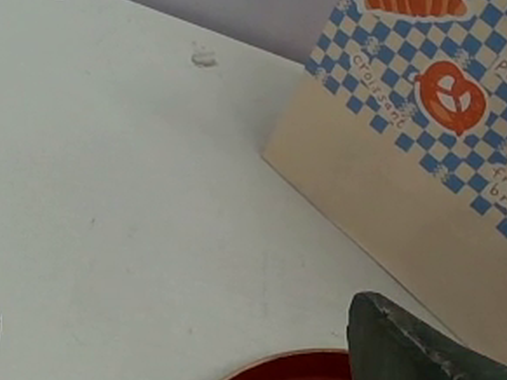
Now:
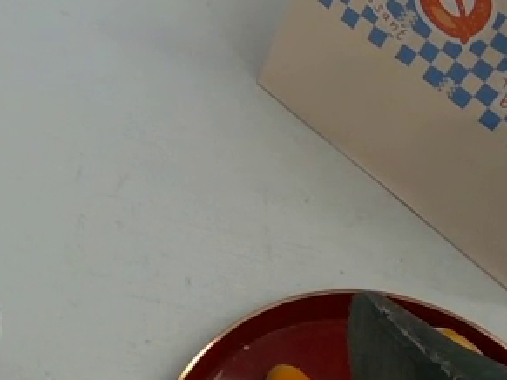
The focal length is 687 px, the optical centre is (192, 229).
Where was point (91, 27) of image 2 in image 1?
[113, 87]
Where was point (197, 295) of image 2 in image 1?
[198, 345]
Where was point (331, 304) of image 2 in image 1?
[323, 362]
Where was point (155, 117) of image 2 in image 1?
[168, 176]
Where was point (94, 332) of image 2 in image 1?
[100, 371]
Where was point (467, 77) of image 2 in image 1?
[461, 166]
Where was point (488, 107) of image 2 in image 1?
[479, 193]
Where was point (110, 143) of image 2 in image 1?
[125, 196]
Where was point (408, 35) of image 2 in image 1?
[407, 124]
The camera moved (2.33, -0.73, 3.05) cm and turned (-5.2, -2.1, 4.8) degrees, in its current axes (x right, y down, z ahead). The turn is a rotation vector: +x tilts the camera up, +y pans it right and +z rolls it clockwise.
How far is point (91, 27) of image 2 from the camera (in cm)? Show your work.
Match in image 1: (113, 87)
Lens distortion: small
Without the rotation = (113, 87) rotated by (5.2, 2.1, -4.8) degrees = (122, 28)
Shift in x = 122 − 91 = 31 px
Pixels from centre = 122 − 192 = -70 px
Depth = (focal length × move right − pixels from centre × move ahead) / shift = (687 × 2.33 − (-70) × 3.05) / 31 = (1600.71 − (-213.5)) / 31 = 1814.21 / 31 = 58.5 cm
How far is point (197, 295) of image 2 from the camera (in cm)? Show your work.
Match in image 1: (198, 345)
Lens distortion: small
Without the rotation = (198, 345) rotated by (5.2, 2.1, -4.8) degrees = (230, 280)
Shift in x = 230 − 197 = 33 px
Pixels from centre = 230 − 192 = 38 px
Depth = (focal length × move right − pixels from centre × move ahead) / shift = (687 × 2.33 − 38 × 3.05) / 33 = (1600.71 − 115.9) / 33 = 1484.81 / 33 = 45.0 cm
